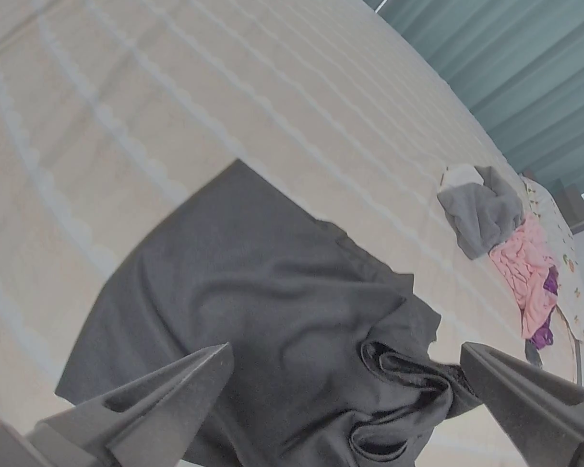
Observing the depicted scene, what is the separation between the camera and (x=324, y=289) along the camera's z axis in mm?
206

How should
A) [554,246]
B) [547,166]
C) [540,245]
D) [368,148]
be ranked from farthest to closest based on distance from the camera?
[547,166] → [554,246] → [540,245] → [368,148]

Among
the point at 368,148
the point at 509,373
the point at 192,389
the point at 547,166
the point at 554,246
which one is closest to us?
the point at 509,373

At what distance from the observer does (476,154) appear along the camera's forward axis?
63.1 cm

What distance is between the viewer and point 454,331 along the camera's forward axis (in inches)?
10.92

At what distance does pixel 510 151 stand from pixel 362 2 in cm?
120.6

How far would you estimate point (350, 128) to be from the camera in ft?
1.137

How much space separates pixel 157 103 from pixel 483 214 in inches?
19.14

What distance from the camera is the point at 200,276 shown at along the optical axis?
0.170 metres

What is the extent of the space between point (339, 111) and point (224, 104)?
17.8cm

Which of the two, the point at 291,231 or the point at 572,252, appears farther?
the point at 572,252

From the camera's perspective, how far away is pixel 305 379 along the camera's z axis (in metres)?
0.172

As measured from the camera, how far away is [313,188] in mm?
269

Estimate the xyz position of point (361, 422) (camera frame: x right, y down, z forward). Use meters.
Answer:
(0.048, 0.151, 0.164)

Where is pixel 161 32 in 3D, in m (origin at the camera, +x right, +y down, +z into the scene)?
(-0.185, -0.255, 0.260)

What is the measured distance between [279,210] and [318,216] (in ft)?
0.169

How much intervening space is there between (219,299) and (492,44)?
159.7 cm

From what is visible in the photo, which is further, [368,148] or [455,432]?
[368,148]

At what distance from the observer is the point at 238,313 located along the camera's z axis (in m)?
0.170

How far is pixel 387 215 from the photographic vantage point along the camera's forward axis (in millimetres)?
306

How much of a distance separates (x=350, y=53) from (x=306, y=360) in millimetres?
591

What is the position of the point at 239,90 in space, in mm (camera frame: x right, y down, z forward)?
(-69, -169, 278)

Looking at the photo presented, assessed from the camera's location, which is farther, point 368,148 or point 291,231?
point 368,148
